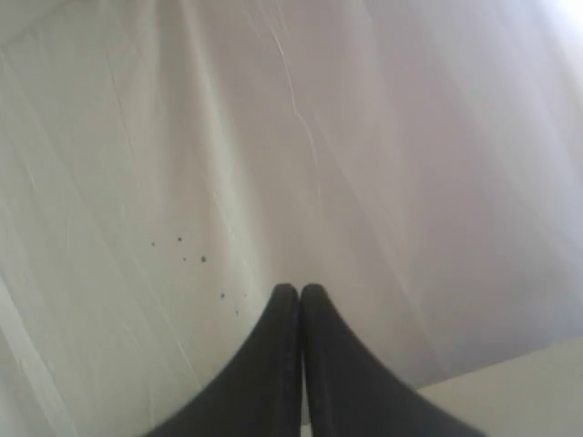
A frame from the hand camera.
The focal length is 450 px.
Judge whether the spot at pixel (520, 255) lies more than 600 mm away from the camera. Return a boolean.
Answer:
True
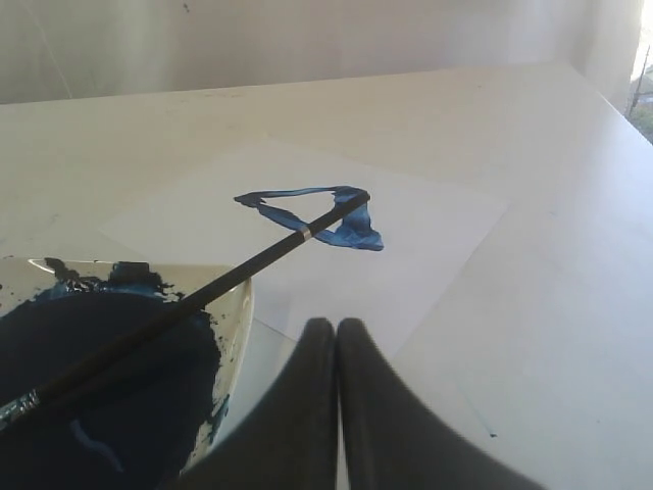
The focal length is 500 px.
Judge whether the spot at pixel (465, 96) lies more than 1000 mm away from the camera. Return a boolean.
Answer:
False
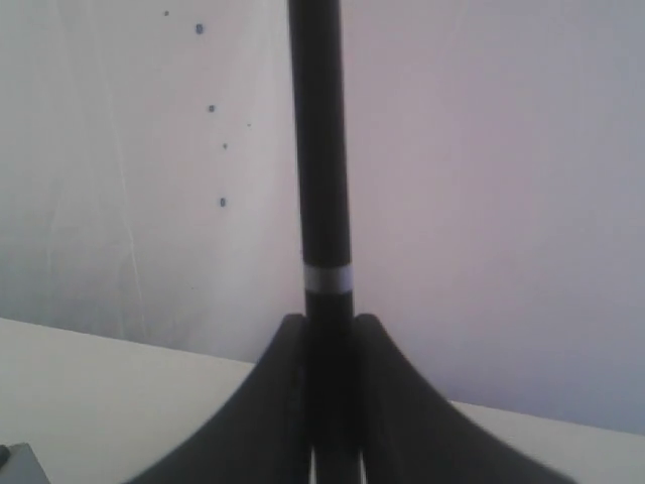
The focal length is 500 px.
Judge whether the spot at pixel (527, 372) lies more than 300 mm away from the camera. Return a boolean.
Answer:
True
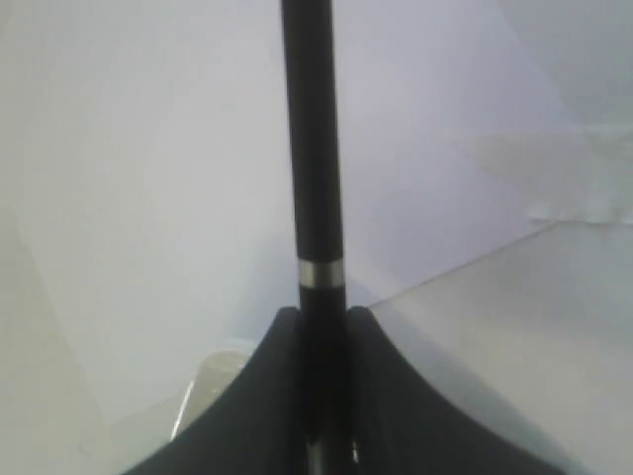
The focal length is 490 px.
Judge whether the spot at pixel (551, 395) lies more than 200 mm away from the camera. Return a boolean.
Answer:
False
